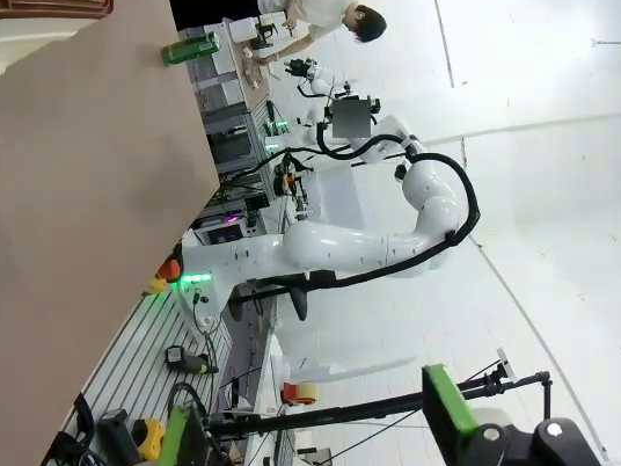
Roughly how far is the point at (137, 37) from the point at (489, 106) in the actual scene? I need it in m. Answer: 4.166 m
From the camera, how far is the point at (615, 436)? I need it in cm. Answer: 206.7 cm
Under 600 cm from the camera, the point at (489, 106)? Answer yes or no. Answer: yes
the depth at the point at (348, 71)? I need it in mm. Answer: 4102 mm
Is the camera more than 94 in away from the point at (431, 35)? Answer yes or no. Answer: yes
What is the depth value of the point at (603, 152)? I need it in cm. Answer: 425.2 cm
